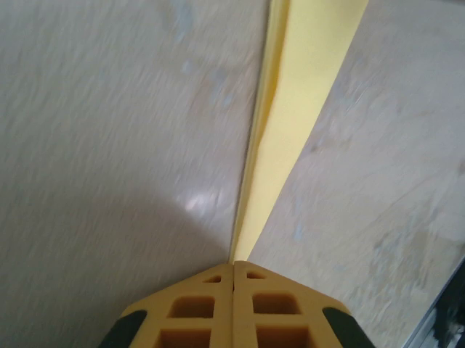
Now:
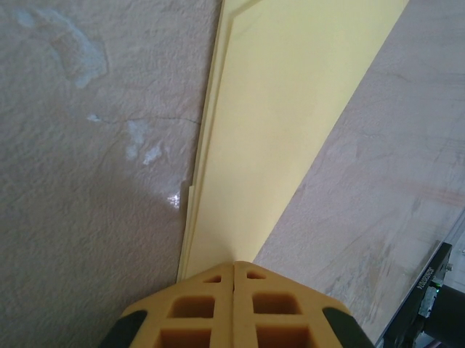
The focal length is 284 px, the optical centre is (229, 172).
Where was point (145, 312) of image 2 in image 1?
on the gripper
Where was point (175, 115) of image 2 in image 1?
[240, 69]
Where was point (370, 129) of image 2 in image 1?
[410, 85]
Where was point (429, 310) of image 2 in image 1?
out of view
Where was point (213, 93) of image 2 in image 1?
[269, 48]
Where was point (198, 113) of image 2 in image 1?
[258, 67]
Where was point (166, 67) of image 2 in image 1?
[232, 27]
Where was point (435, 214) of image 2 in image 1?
out of view
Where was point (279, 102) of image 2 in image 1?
[324, 57]
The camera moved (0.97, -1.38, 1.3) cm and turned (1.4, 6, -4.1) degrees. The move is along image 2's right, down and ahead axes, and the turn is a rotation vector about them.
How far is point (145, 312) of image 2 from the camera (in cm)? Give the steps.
Match in image 1: it moves with the camera, so can't triangulate
Depth ≈ 6.3 cm
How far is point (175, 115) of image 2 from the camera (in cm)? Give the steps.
Match in image 1: (240, 69)
Lens distortion: small
With the camera's turn undone = (240, 69) rotated by (-1.4, -6, 4.1) degrees = (217, 77)
Shift in x = 217 - 175 = 42 px
Pixels from centre = 217 - 229 = -12 px
Depth = (focal length × move right - pixels from centre × move ahead) / shift = (284 × 0.97 - (-12) × 1.3) / 42 = (275.48 - (-15.6)) / 42 = 291.08 / 42 = 6.9 cm
